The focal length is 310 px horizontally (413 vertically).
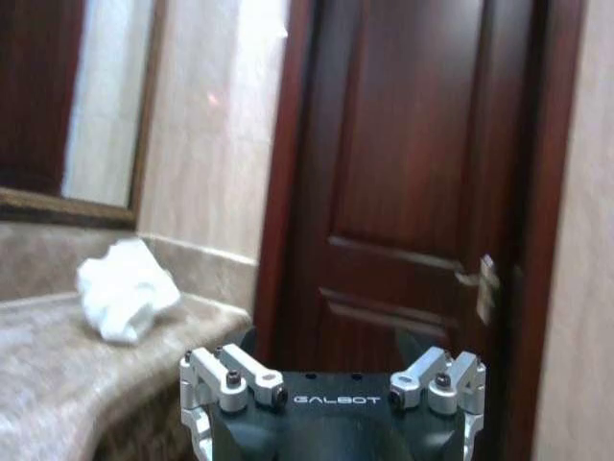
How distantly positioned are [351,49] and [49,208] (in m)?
0.905

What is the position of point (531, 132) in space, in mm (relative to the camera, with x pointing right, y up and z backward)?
(643, 223, -912)

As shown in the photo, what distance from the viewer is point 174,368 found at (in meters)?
0.570

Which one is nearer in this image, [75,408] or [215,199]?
[75,408]

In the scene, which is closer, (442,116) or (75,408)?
(75,408)

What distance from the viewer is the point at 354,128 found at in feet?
3.435

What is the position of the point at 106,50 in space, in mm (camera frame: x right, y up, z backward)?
(-709, 475, -1079)

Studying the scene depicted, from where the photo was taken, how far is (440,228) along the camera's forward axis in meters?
0.992

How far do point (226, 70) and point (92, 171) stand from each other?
522 mm

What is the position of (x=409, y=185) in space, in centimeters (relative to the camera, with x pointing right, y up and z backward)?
(31.4, 11.6, -101.4)

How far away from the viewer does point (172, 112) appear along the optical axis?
1049 millimetres

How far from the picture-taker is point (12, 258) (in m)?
0.621

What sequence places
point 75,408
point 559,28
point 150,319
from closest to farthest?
point 75,408
point 150,319
point 559,28

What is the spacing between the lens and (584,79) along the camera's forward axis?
864mm

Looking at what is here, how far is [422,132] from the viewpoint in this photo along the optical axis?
1.014 metres

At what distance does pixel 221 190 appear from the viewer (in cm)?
101.0

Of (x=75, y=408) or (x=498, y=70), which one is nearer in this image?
(x=75, y=408)

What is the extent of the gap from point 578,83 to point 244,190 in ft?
3.229

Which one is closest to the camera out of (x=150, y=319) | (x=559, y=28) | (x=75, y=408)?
(x=75, y=408)

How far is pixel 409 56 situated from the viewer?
1.027 metres

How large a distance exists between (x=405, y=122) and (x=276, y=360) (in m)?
0.707

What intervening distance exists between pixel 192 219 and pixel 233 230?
0.471ft

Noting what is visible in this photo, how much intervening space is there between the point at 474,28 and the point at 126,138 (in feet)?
3.855
